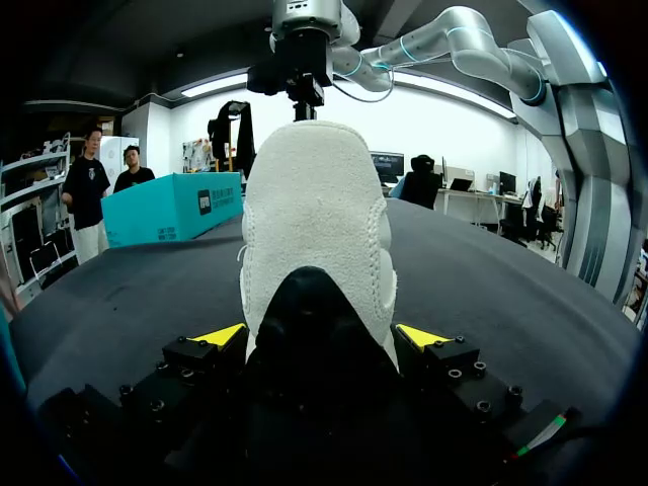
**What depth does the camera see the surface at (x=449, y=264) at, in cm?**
23 centimeters.

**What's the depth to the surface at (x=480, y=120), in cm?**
266 centimeters.

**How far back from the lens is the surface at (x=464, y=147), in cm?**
285 centimeters.

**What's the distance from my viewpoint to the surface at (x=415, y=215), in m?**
0.56 meters.

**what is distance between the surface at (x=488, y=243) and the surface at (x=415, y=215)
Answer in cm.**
28 centimeters.

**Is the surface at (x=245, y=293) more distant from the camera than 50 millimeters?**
Yes.

